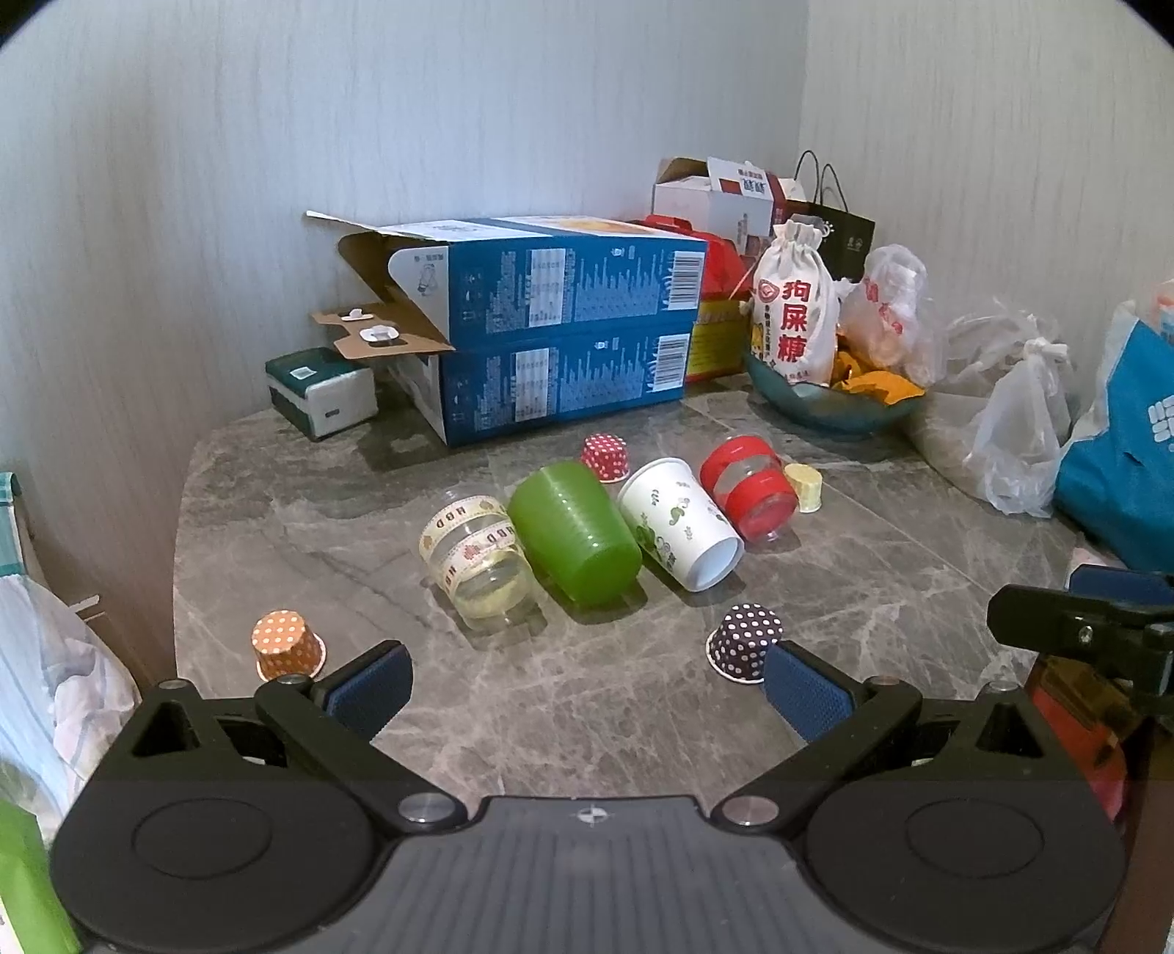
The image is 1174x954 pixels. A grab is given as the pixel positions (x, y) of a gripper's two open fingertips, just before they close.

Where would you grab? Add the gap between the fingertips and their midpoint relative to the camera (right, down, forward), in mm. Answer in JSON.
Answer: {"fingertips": [[426, 580], [525, 541]], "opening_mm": 72, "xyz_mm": [-70, 24, 344]}

